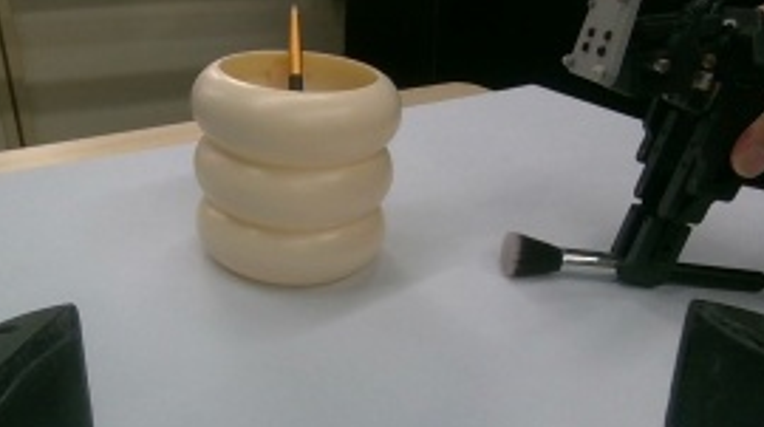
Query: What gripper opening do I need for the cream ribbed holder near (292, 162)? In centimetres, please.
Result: 9.5 centimetres.
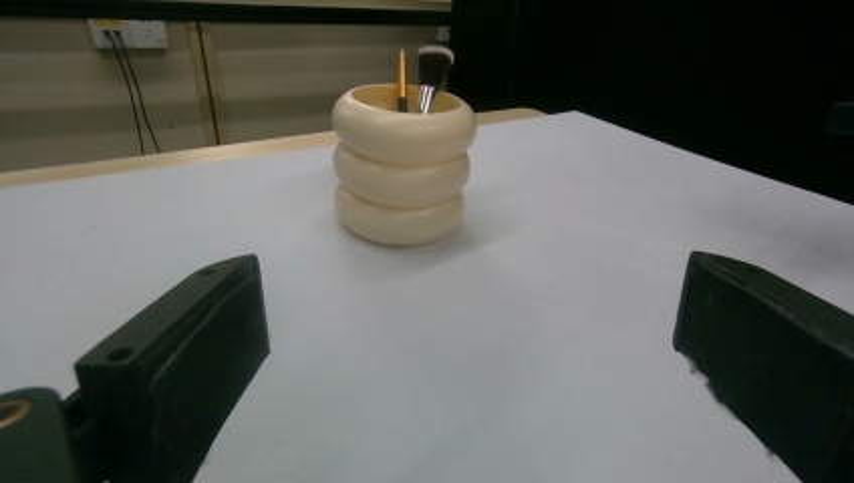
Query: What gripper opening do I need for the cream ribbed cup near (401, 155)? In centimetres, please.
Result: 9.4 centimetres.
